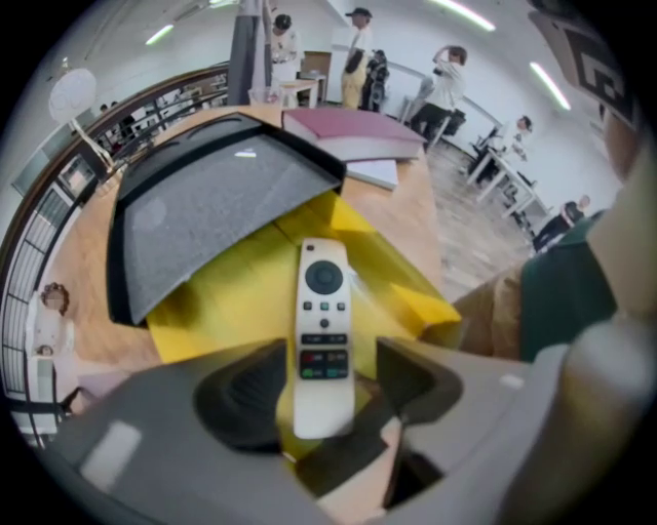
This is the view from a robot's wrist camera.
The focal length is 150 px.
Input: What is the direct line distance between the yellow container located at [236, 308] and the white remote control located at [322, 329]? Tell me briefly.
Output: Around 8.5 cm, point to point.
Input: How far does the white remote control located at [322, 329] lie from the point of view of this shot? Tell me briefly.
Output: The camera is 12.3 cm from the white remote control located at [322, 329].
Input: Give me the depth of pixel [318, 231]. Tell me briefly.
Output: That's 17.7 cm.
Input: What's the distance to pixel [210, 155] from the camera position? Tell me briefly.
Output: Depth: 13.9 cm.
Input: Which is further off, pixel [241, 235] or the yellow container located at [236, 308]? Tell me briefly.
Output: The more distant is the yellow container located at [236, 308].
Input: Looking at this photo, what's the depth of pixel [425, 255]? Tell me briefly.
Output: Roughly 20.2 cm.
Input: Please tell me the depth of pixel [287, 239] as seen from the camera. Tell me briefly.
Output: I'd say 16.8 cm.
